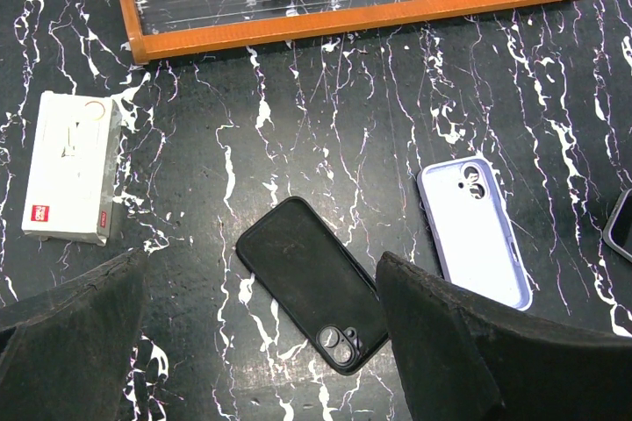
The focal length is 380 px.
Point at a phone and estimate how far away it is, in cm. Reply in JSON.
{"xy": [291, 250], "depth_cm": 33.3}
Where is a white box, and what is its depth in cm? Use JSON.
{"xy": [76, 135], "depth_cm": 29.3}
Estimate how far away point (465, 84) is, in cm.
38.9
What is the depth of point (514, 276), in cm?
36.0
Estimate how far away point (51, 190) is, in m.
0.28
